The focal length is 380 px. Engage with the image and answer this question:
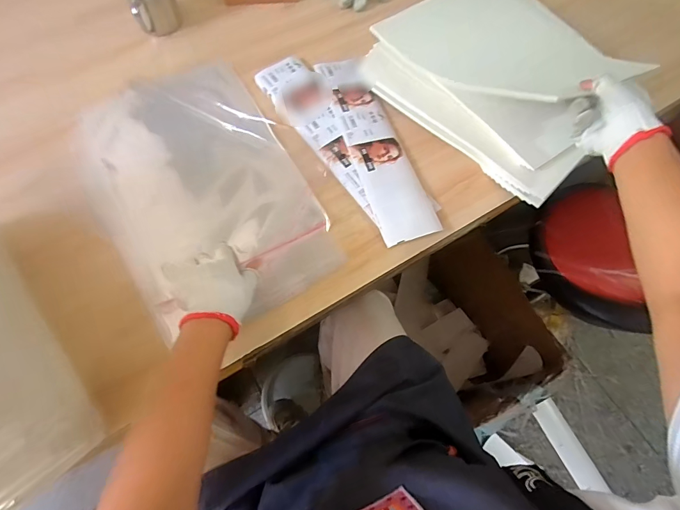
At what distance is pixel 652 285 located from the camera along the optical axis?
14.36 inches

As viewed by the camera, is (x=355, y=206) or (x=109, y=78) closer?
(x=355, y=206)

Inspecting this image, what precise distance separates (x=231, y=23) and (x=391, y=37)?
0.320 meters

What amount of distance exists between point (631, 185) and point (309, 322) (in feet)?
1.397

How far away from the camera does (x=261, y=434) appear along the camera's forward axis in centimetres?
75.2

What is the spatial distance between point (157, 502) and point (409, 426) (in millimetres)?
332

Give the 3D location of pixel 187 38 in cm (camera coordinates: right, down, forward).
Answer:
(-30.0, -42.9, 75.9)

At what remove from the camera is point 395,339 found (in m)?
0.605

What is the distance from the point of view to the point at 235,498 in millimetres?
494

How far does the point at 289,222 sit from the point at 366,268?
140mm

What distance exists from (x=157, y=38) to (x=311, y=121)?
14.88 inches

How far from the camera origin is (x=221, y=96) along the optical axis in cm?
69.3

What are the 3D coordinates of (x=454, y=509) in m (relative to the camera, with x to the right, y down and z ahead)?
(0.083, 0.183, 0.269)

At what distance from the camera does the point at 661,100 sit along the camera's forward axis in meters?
0.932

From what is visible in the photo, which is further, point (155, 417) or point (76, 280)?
point (76, 280)

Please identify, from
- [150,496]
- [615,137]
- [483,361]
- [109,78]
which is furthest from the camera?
[483,361]

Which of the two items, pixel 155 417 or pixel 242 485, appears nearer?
pixel 155 417

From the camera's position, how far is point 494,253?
3.115 feet

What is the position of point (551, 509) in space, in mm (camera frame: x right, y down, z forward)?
(136, 163, 239)

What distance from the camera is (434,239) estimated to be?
1.904 ft

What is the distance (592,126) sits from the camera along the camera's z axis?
478 millimetres

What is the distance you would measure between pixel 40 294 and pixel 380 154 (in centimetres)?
52.6

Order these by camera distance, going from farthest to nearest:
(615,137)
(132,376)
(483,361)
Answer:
(483,361) > (132,376) > (615,137)
